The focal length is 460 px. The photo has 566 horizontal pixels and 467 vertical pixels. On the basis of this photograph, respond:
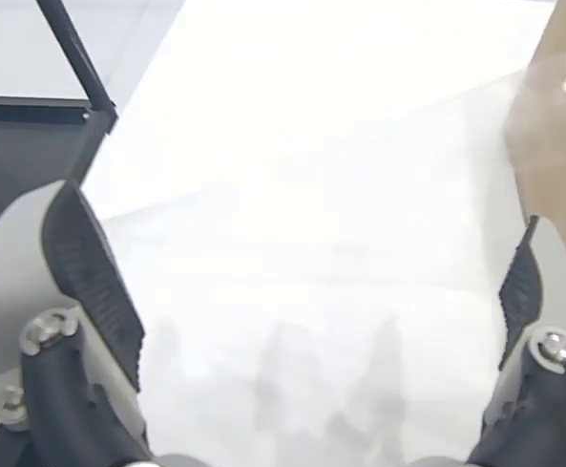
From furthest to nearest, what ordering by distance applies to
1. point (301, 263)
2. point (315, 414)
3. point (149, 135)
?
point (149, 135) > point (301, 263) > point (315, 414)

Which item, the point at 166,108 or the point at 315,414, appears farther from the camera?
the point at 166,108

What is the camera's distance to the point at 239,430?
8.74 inches

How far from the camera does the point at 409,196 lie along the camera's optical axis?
0.919 feet

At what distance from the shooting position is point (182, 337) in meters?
0.246

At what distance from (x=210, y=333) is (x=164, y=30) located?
1.346m

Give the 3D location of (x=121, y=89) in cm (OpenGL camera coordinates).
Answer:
(-44.5, 39.8, -124.1)

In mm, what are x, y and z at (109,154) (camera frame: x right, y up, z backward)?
(-117, 54, -308)

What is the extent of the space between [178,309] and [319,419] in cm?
9.3

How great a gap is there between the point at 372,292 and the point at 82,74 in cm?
48.8

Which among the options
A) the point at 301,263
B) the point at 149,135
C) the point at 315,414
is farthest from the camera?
the point at 149,135

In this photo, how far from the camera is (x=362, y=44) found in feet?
1.162

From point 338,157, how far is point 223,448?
0.182 metres

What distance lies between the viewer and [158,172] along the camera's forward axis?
30.0cm

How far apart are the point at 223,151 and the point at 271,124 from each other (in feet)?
0.130

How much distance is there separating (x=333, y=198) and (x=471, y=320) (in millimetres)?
105

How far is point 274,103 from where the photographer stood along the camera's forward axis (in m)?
0.327

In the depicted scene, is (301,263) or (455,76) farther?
(455,76)

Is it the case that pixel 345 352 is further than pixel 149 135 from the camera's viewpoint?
No

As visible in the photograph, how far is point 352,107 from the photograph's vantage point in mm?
320

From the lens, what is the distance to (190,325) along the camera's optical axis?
0.249 metres

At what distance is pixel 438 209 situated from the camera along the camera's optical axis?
0.899 feet

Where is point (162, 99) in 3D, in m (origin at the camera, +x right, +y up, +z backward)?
(-0.089, 0.099, -0.334)
